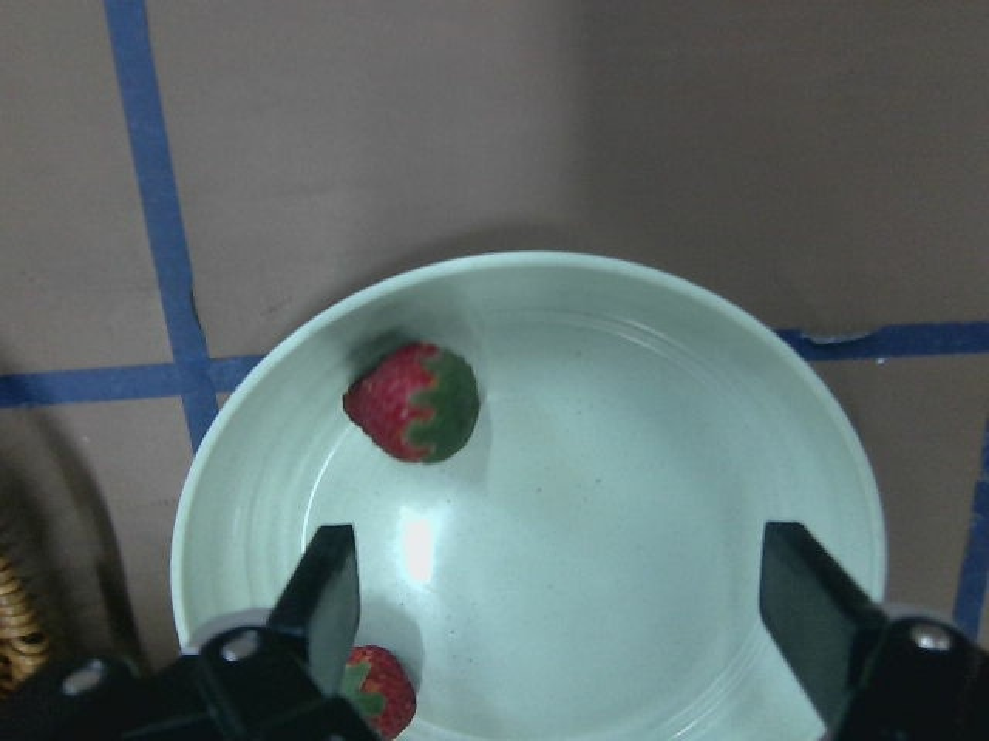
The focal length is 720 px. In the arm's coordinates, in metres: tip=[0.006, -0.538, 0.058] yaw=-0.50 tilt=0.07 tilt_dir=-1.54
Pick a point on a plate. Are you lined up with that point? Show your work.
Plate: at (561, 571)
Where the gripper would land: (544, 456)
Error right in the picture ~ 0.005 m
Error up in the picture ~ -0.038 m
Picture right, in the arm's axes = (cos(yaw), sin(yaw)) = (cos(-0.50), sin(-0.50)) = (0.878, -0.479)
Picture up, in the arm's axes = (-sin(yaw), cos(yaw)) = (0.479, 0.878)
Move = error right * picture right + error up * picture up = 0.005 * (0.878, -0.479) + (-0.038) * (0.479, 0.878) = (-0.014, -0.036) m
New position = tip + move = (0.006, -0.538) + (-0.014, -0.036) = (-0.008, -0.574) m
Length of the move = sqrt((-0.014)**2 + (-0.036)**2) = 0.039 m
Lined up (within 0.02 m)? 0.039 >= 0.02, so no
